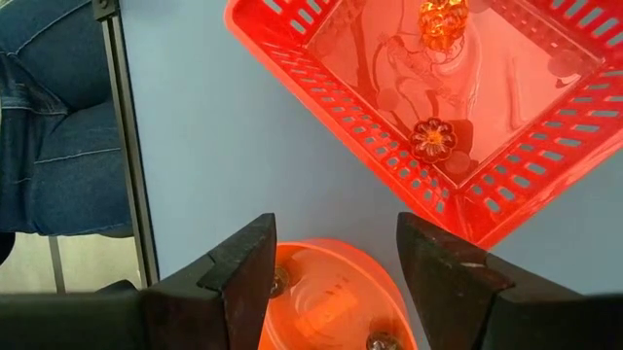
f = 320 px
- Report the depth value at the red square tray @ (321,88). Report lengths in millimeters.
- 158 mm
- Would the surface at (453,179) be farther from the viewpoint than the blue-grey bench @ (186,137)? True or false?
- false
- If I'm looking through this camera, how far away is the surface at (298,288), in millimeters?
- 209 mm
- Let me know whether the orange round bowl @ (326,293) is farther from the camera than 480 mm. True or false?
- false
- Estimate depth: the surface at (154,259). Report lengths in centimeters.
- 26.1 cm
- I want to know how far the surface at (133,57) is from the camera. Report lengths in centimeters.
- 25.1 cm
